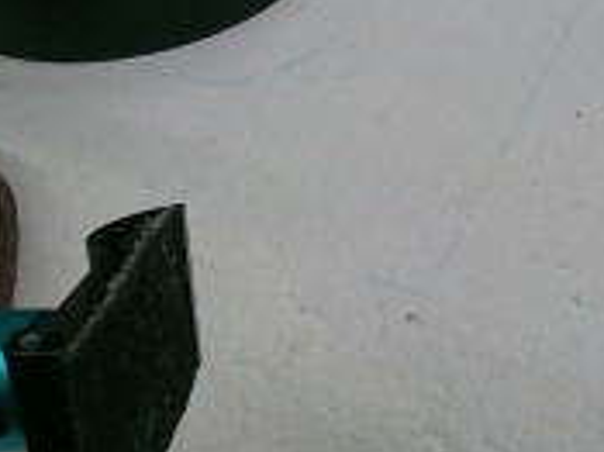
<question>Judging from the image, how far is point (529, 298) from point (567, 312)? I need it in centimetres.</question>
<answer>It comes to 0.9 cm.</answer>
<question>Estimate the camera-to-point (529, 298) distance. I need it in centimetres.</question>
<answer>I'd estimate 16.9 cm.</answer>
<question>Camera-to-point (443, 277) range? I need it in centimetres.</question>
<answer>Around 17.7 cm.</answer>
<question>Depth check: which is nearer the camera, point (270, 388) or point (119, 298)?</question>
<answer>That would be point (119, 298).</answer>
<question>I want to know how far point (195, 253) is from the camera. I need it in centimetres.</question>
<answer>Estimated at 19.3 cm.</answer>
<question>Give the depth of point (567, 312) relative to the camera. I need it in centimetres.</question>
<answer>That's 16.6 cm.</answer>
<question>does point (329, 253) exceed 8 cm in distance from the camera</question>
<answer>Yes.</answer>
